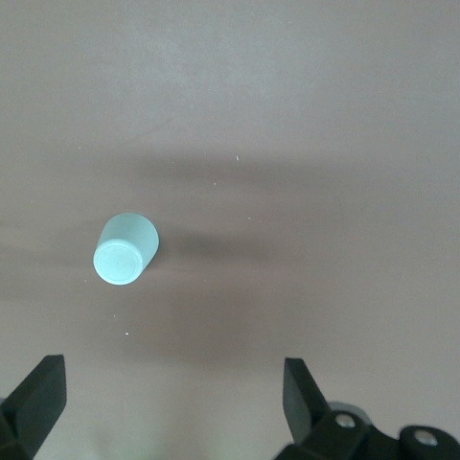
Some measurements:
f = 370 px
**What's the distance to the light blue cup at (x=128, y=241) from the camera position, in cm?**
41.8 cm

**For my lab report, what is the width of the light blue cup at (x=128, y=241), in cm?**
6.4 cm

